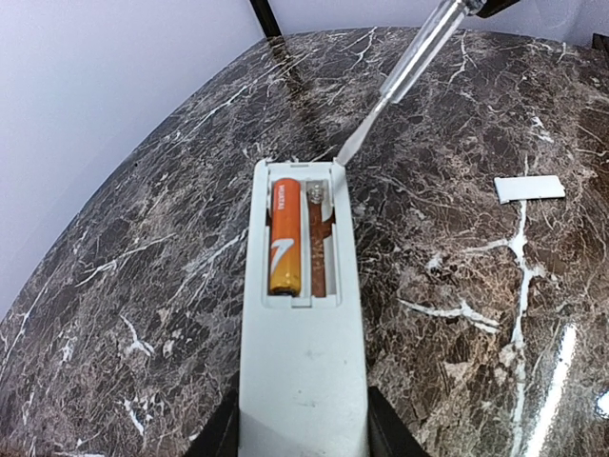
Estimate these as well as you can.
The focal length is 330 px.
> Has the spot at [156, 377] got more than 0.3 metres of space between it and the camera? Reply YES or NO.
NO.
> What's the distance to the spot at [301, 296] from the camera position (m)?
0.099 metres.
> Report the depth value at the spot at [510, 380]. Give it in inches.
6.0 inches.
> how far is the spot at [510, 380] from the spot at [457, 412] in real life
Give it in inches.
1.5 inches.
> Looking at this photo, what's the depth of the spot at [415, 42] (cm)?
7.2 centimetres.
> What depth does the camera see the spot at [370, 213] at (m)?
0.267 metres.
